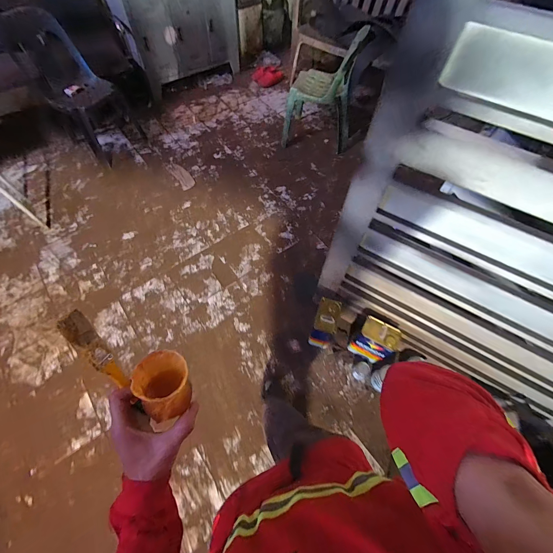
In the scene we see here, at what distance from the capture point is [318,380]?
1449mm

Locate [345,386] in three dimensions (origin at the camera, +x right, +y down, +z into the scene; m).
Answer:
(0.348, 0.558, 1.427)

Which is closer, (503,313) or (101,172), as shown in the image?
(503,313)

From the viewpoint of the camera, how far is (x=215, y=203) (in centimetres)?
201.1

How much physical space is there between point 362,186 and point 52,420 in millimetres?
1711

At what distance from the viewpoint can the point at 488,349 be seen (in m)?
1.127

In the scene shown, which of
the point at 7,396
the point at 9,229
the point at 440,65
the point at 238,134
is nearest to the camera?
the point at 440,65

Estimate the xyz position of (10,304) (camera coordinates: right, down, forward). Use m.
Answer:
(-1.539, 0.163, 1.627)

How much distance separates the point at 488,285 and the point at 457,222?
0.263m

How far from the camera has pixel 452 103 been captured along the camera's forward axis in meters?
0.599

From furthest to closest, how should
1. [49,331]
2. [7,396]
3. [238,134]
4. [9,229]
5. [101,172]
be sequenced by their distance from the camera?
1. [238,134]
2. [101,172]
3. [9,229]
4. [49,331]
5. [7,396]

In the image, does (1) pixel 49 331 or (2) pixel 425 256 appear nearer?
(2) pixel 425 256

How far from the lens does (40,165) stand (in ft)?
7.209

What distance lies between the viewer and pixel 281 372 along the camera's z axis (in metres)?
1.477

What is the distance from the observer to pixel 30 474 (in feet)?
3.936

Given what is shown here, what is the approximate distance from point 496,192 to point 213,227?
1565 millimetres

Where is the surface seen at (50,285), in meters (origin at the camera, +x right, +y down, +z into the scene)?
(-1.359, 0.052, 1.692)

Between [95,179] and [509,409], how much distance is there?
2.865 metres

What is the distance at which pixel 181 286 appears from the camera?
1.702 m

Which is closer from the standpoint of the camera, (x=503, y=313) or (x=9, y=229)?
(x=503, y=313)

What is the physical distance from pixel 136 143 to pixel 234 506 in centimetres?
260.7

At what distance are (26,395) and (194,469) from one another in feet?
3.030

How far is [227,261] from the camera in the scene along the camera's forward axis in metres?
1.785
